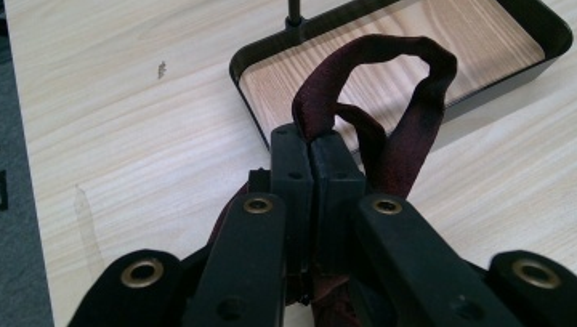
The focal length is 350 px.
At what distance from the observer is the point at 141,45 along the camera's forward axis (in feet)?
0.89

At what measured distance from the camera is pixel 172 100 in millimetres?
252

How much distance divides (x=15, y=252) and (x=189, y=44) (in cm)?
93.9

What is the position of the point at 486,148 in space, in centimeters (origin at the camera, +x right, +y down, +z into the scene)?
(12.5, -1.0, 22.2)

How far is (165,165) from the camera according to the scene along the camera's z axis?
0.765 feet

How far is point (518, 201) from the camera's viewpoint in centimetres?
20.9

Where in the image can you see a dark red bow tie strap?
(388, 92)

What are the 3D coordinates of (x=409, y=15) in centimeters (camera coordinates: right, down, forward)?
(8.8, -10.8, 25.2)

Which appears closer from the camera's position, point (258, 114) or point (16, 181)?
point (258, 114)

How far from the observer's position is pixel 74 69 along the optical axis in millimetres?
269

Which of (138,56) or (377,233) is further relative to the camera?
(138,56)

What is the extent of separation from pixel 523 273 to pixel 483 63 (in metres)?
0.21

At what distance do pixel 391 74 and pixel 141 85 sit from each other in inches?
7.19

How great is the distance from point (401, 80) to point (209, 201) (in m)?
0.15

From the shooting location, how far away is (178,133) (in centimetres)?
24.1

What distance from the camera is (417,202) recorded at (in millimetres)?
213

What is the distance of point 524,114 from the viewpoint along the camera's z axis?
0.748 feet

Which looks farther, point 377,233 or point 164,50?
point 164,50
